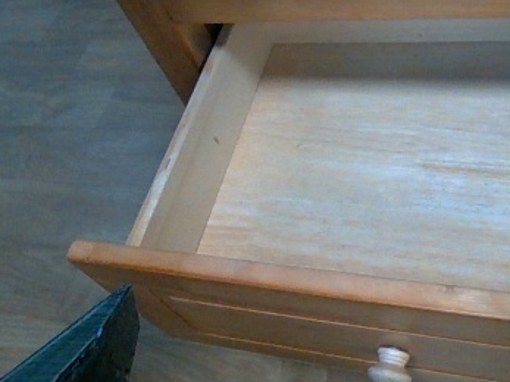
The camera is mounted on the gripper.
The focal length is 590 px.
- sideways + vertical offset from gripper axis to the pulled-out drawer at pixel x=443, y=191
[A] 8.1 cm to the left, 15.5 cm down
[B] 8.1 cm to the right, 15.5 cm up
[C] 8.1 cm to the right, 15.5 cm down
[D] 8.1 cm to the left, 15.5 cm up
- C
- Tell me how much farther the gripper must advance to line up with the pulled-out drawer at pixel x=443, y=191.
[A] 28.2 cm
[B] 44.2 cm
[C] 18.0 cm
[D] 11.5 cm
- A
